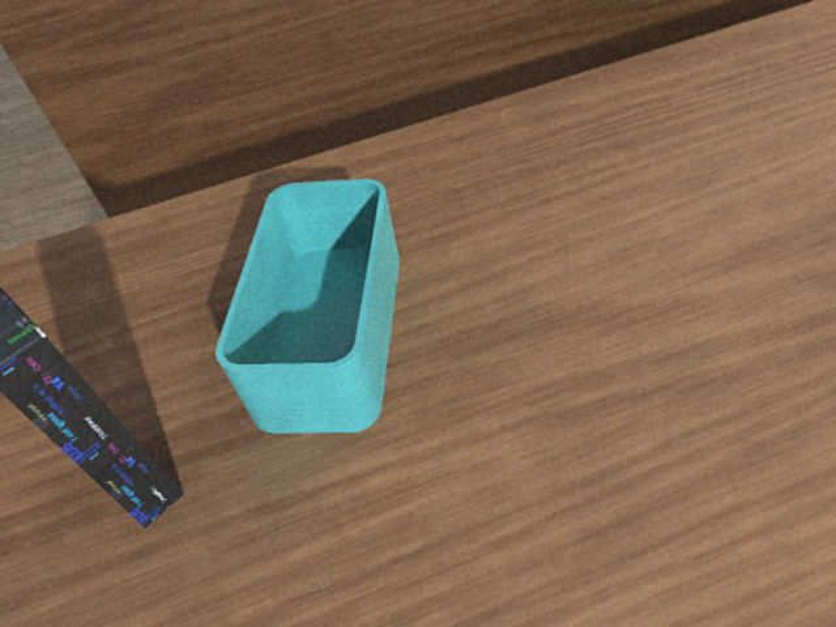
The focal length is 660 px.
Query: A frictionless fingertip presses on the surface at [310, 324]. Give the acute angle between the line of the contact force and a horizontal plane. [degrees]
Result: 90 deg
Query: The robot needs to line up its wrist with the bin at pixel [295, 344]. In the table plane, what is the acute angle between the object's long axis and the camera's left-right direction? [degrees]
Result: 86 deg
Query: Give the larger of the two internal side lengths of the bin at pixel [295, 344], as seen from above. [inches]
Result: 5 inches
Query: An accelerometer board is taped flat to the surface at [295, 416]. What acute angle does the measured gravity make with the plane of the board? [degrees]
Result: 0 deg
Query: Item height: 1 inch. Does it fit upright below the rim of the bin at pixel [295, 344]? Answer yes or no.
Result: yes
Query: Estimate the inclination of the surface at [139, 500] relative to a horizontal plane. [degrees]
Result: 90 deg
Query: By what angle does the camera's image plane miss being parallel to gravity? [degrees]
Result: 48 deg
